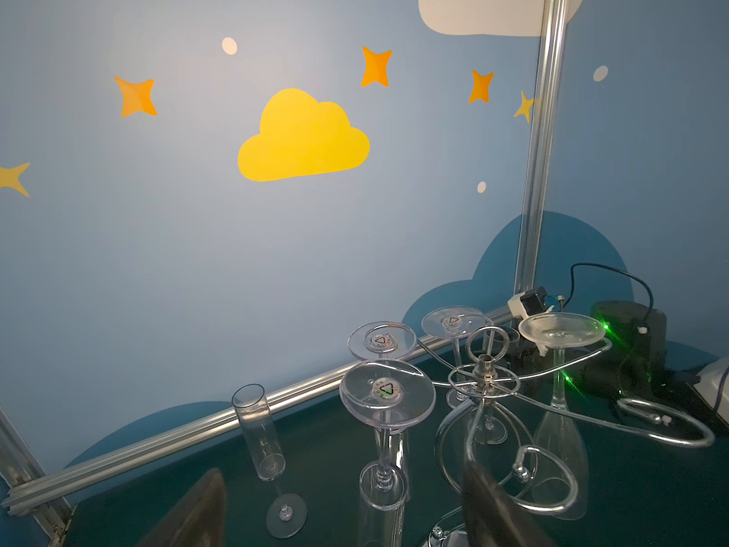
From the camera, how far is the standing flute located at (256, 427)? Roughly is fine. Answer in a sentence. Seen from the camera, the standing flute located at (256, 427) lies at a depth of 39 centimetres.
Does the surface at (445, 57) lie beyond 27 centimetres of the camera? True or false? true
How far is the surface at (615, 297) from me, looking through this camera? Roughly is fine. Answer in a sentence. The range from the camera to the surface at (615, 297) is 75 centimetres.
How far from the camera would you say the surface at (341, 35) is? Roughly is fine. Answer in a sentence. From the viewpoint of this photo, the surface at (341, 35) is 55 centimetres away.
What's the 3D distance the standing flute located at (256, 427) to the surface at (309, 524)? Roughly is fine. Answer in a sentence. The surface at (309, 524) lies at a distance from the standing flute located at (256, 427) of about 21 centimetres.
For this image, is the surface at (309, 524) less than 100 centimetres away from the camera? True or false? true
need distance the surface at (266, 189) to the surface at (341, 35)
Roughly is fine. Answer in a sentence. A string stretched from the surface at (266, 189) to the surface at (341, 35) would measure 27 centimetres.
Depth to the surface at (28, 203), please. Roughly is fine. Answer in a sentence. The estimated depth of the surface at (28, 203) from the camera is 40 centimetres.
